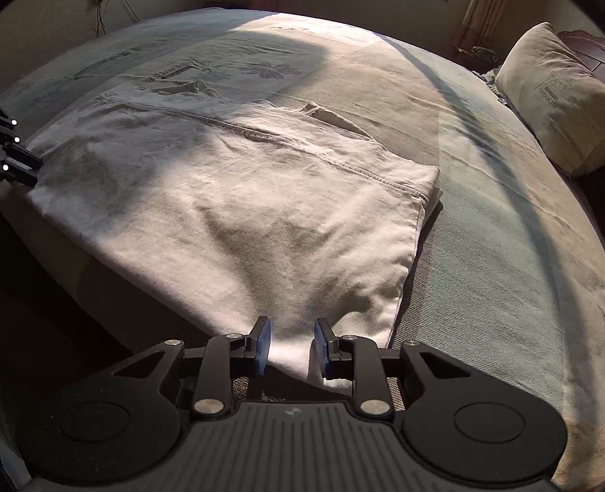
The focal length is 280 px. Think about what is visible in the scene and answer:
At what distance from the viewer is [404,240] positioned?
0.691 feet

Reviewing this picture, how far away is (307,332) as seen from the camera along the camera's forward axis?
15.2cm

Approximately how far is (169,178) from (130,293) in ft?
0.392

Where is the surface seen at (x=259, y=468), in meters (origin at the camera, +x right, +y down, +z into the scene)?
(-0.006, 0.038, 0.040)

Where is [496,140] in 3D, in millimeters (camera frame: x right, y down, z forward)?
(407, -236, 418)

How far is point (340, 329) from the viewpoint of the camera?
15.8cm

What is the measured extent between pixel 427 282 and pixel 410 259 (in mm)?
27

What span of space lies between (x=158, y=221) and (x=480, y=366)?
27.2 cm

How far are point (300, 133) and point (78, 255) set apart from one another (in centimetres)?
26.5

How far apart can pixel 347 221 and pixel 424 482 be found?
19.9 centimetres

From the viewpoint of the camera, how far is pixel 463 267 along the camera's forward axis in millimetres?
216

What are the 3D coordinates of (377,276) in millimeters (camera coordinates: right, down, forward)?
(58, 13, 189)

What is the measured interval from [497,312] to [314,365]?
170 millimetres

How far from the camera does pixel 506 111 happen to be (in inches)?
24.28

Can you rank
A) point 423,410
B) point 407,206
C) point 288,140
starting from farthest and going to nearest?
point 288,140 → point 407,206 → point 423,410

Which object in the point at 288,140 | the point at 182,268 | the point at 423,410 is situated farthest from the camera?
the point at 288,140

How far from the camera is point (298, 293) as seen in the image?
0.585ft

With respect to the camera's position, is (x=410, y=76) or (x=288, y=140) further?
(x=410, y=76)

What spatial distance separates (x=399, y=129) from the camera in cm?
36.3

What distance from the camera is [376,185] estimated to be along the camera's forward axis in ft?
0.821

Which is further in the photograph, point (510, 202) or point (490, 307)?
point (510, 202)

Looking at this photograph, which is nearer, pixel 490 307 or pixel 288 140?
pixel 490 307

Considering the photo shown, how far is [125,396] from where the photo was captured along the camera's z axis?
54 mm
